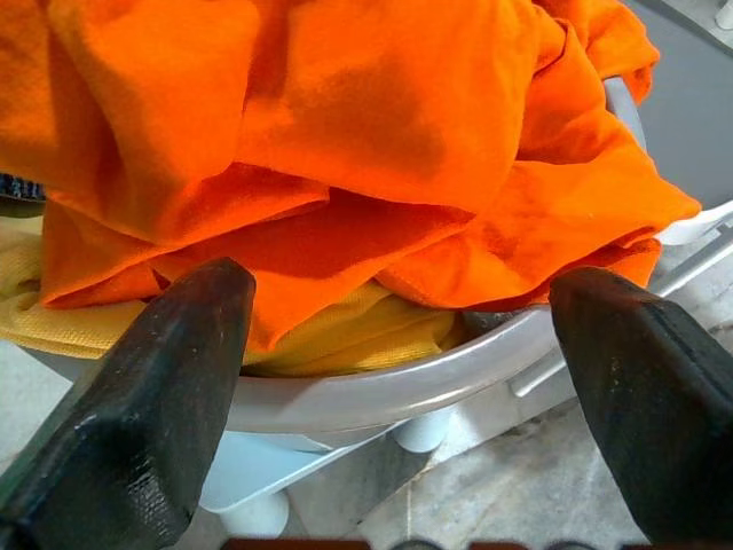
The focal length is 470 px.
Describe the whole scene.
A bright orange cloth is heaped over a yellow one in a grey-rimmed basket, with two dark gripper fingers reaching in from the lower corners. Below the rim, parts of a pale plastic stand and a grey, marble-look floor are visible.
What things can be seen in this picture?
Orange cloth, yellow cloth, a grey-rimmed basket, two dark gripper fingers, a pale plastic stand and a stone-patterned floor are in view.
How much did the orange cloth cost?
The photo doesn't show a price, so I can't tell what the orange cloth cost.
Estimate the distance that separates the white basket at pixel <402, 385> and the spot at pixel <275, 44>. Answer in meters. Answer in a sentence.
The white basket at pixel <402, 385> and the spot at pixel <275, 44> sit about 0.096 metres from each other.
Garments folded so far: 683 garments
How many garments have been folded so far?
So far, 683 garments have been folded.
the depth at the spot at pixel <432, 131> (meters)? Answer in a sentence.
The spot at pixel <432, 131> is at a depth of 0.107 metres.
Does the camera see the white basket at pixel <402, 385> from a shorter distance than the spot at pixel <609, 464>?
No
